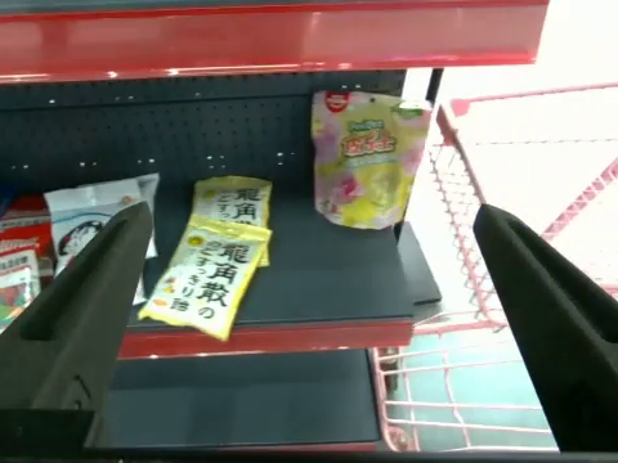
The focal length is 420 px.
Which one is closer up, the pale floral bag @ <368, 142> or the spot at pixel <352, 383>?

The pale floral bag @ <368, 142>

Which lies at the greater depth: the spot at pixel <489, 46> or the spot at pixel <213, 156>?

The spot at pixel <213, 156>

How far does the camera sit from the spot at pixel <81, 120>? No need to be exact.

64cm

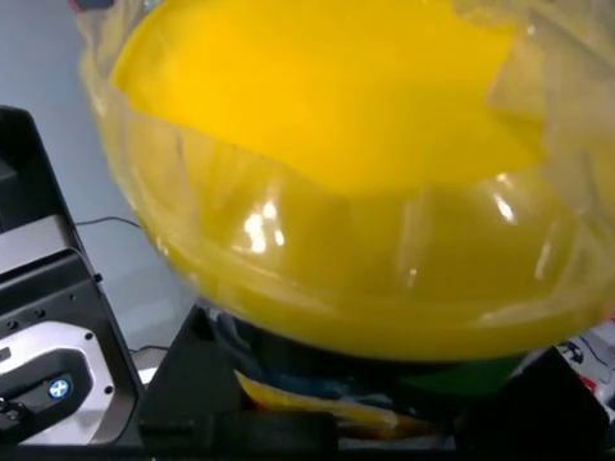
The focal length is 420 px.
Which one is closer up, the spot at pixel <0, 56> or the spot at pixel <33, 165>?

The spot at pixel <33, 165>

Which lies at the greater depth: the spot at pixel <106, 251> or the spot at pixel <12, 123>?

The spot at pixel <106, 251>

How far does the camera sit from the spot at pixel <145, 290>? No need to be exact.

126cm

